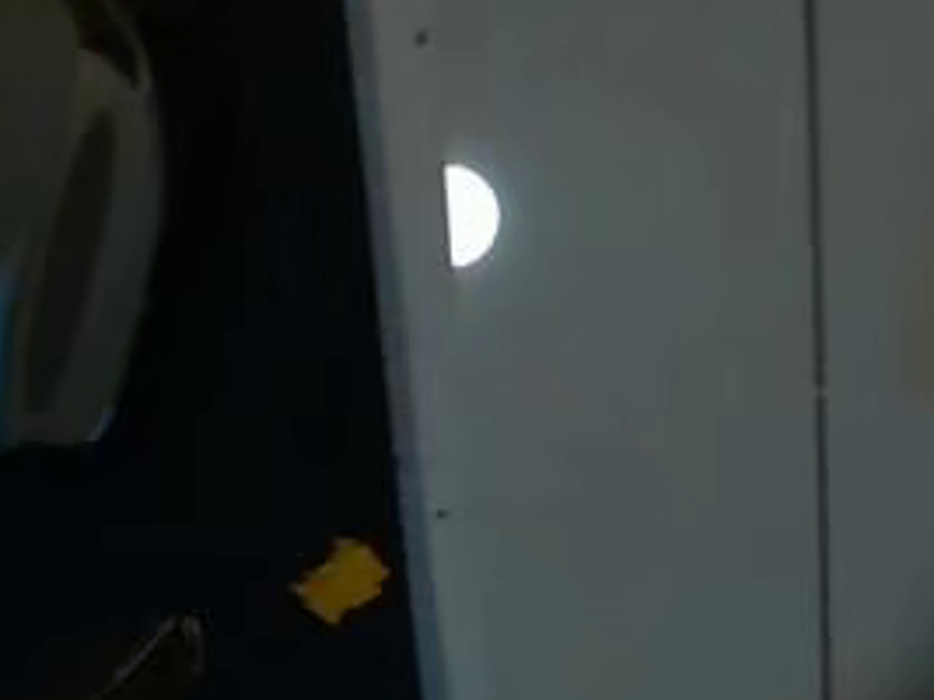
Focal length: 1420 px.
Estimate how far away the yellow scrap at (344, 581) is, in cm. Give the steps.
True size ≈ 3.9 cm
Edges: (313, 613), (375, 551)
Apparent size = √((375 - 313)² + (613 - 551)²) = 88 px
Depth = focal length · true size / apparent size = 1420 · 3.9 / 88 = 62.9 cm
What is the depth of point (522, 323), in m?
0.63
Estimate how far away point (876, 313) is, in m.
0.66
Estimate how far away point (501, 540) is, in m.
0.66
